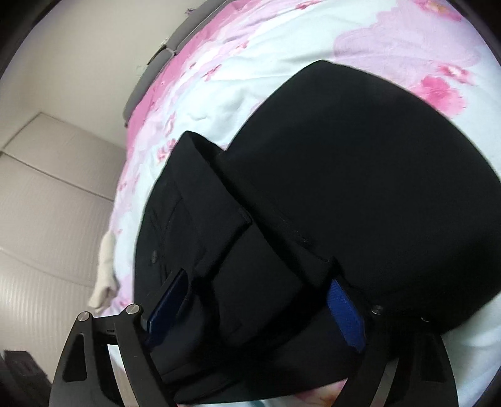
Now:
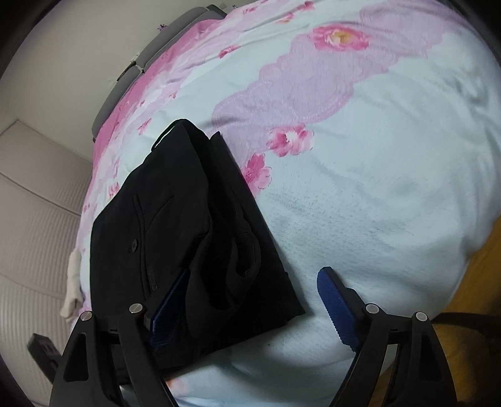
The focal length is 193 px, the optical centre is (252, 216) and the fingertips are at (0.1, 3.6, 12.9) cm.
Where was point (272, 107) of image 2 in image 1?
[412, 46]
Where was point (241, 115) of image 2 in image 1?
[375, 48]
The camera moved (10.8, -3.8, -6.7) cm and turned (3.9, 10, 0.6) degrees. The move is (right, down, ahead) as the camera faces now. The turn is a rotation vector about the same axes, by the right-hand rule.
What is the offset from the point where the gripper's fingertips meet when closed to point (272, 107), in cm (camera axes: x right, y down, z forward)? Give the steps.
In image 1: (412, 46)
Lens distortion: too large to triangulate
Depth by eye ≈ 15.7 cm
Right of the camera ≈ 1.9 cm
Down from the camera ≈ -10.0 cm
Offset = (right, down, depth) − fingertips = (1.9, -10.0, 15.7) − (0.1, 3.6, 12.9) = (1.8, -13.6, 2.8) cm
Between the fingers? no
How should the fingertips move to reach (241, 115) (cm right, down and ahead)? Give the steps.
In image 1: (375, 48)
Lens distortion: too large to triangulate
Depth by eye ≈ 17.9 cm
Right of the camera ≈ -1.1 cm
Down from the camera ≈ -10.4 cm
Offset = (right, down, depth) − fingertips = (-1.1, -10.4, 17.9) − (0.1, 3.6, 12.9) = (-1.2, -14.0, 5.0) cm
Between the fingers? no
